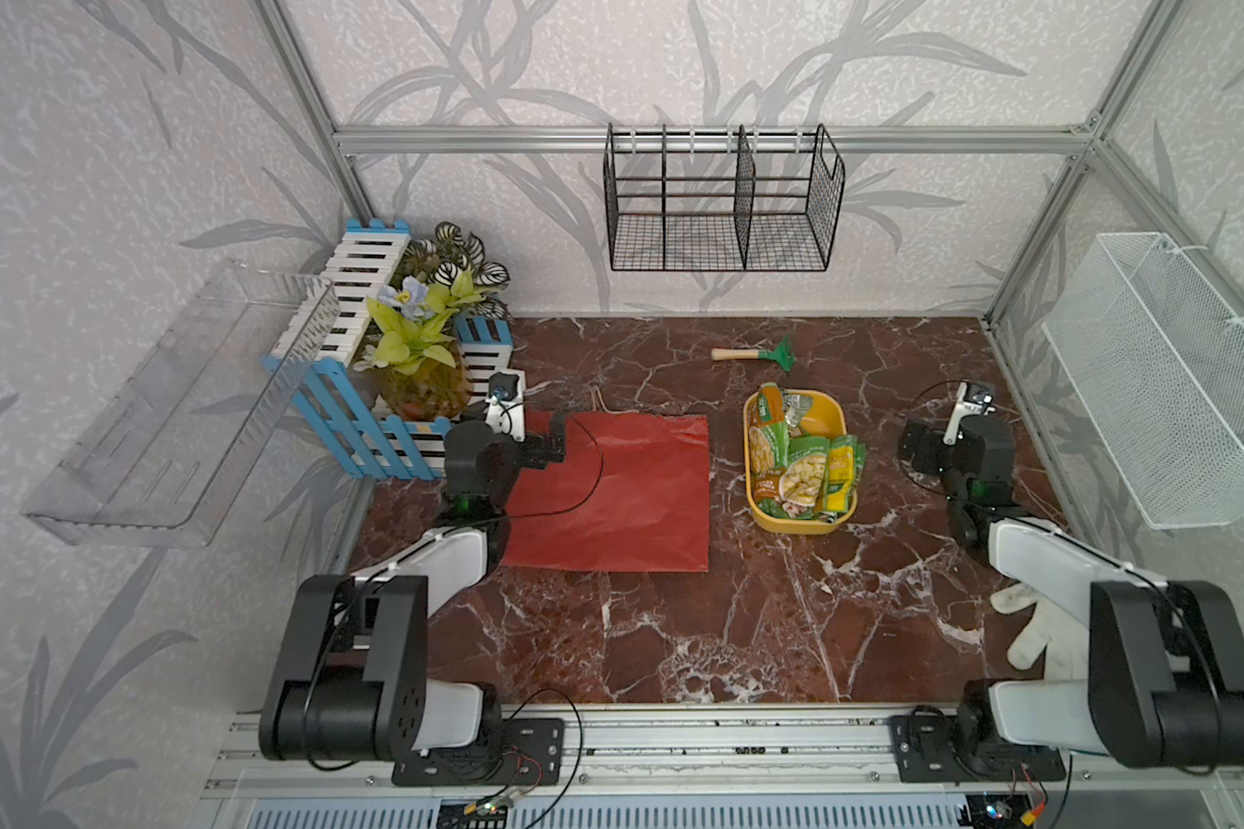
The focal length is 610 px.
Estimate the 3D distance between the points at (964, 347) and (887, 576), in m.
0.520
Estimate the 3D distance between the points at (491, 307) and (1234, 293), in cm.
96.2
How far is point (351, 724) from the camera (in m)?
0.424
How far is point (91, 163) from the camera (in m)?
0.592
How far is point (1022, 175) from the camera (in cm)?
104.1
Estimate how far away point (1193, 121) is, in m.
0.809
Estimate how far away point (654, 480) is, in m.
0.962
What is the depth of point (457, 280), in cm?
91.6
